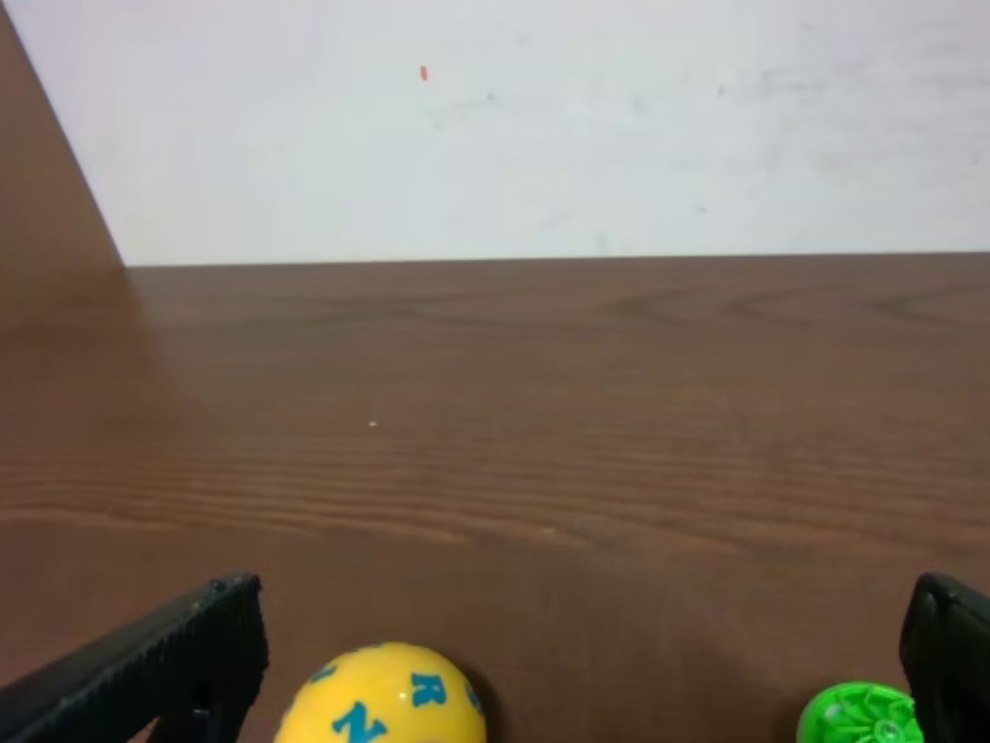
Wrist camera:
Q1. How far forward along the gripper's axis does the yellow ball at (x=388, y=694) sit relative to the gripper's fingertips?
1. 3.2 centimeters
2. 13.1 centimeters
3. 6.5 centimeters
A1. 3

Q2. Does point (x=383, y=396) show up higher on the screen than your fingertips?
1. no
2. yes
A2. 2

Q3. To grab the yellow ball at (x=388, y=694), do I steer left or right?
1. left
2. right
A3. 1

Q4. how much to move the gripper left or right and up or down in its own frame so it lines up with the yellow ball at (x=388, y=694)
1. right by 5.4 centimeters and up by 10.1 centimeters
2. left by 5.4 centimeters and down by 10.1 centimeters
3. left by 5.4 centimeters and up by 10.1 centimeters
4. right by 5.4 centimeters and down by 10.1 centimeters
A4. 2

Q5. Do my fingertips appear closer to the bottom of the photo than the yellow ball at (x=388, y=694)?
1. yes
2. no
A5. 2

